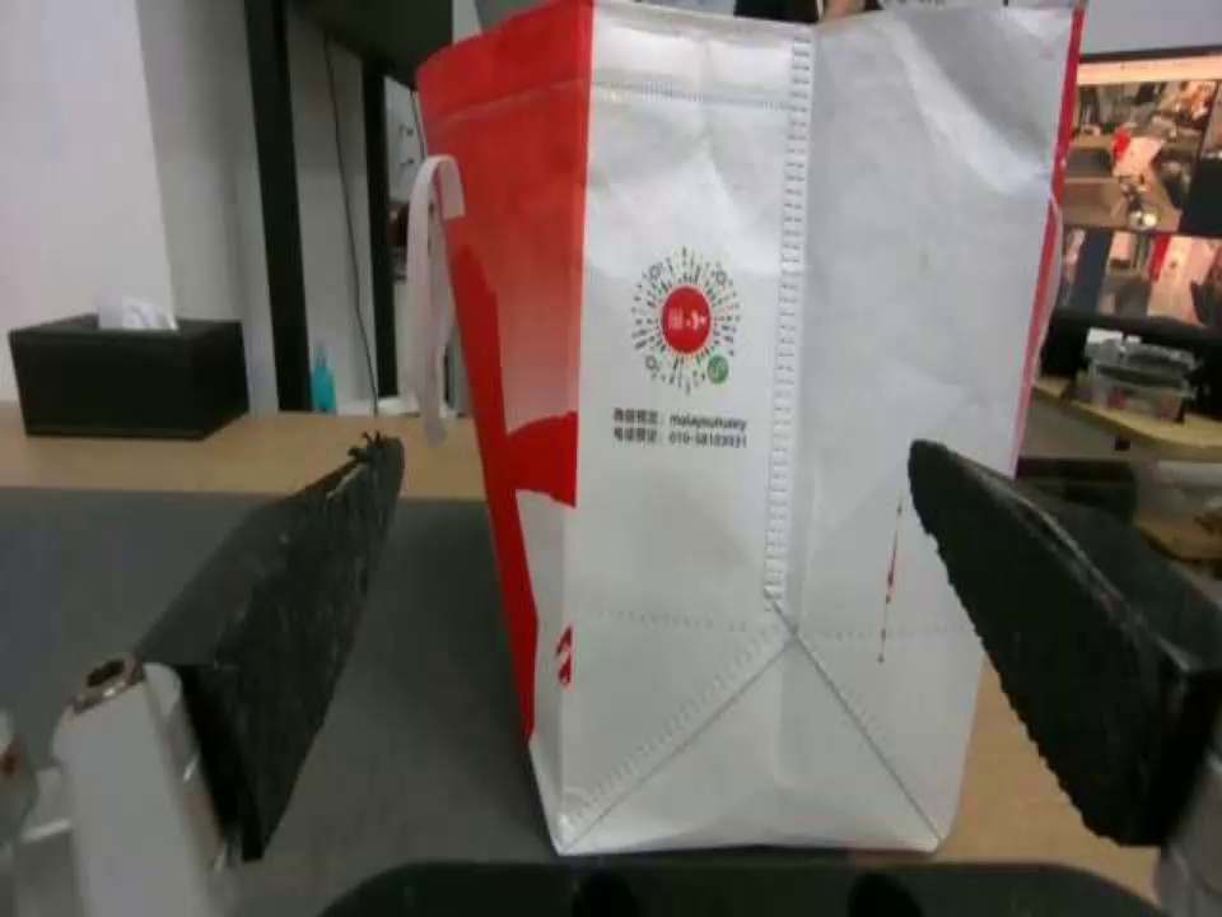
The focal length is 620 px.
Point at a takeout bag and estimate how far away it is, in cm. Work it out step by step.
Pixel: (751, 422)
Edge pixels: (477, 425), (1020, 435)
Apparent size = sqrt((1020 - 477)^2 + (435 - 425)^2) = 543 px
Actual size ≈ 25.3 cm
Depth = focal length * actual size / apparent size = 620 * 25.3 / 543 = 28.9 cm
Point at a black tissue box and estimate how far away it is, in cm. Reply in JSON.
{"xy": [127, 376], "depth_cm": 72.2}
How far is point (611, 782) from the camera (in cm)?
29.0
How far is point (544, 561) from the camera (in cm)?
28.5
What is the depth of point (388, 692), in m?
0.388
